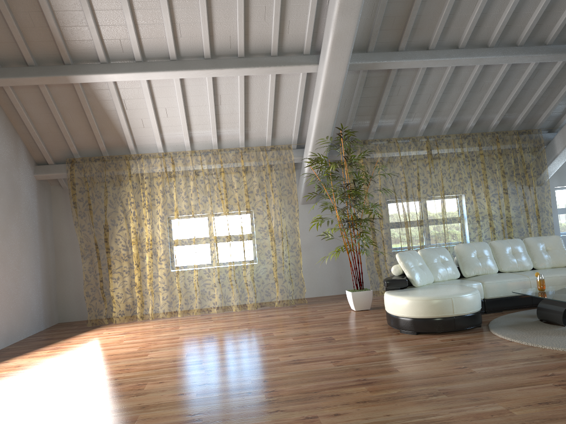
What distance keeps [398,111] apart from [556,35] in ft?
7.67

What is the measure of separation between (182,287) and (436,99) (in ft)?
33.1

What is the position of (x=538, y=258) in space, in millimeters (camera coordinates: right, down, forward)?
(3218, 582, 6184)

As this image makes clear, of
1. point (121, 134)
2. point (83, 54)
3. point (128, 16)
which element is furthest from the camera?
point (121, 134)

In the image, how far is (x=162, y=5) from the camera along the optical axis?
5500 millimetres

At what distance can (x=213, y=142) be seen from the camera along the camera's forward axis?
7.71m

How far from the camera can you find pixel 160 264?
50.4ft

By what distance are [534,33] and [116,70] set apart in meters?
5.55

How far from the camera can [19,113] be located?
664cm

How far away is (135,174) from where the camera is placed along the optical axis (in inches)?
633

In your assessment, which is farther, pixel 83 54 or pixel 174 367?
pixel 83 54

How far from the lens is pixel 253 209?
14.6 m

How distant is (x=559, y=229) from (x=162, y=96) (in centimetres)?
755

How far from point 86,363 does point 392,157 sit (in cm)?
1034

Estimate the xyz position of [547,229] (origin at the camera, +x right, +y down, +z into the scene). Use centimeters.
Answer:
(708, 47, 1312)

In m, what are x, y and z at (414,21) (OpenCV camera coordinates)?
(1.65, -2.40, 6.15)

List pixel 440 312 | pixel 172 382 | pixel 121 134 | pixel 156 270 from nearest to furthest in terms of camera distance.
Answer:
pixel 172 382, pixel 440 312, pixel 121 134, pixel 156 270

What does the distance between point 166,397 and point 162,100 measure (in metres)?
4.54

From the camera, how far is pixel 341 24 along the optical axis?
541 cm

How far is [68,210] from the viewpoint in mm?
8254

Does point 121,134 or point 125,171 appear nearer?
point 121,134

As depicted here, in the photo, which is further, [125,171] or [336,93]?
[125,171]

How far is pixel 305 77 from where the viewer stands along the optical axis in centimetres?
675
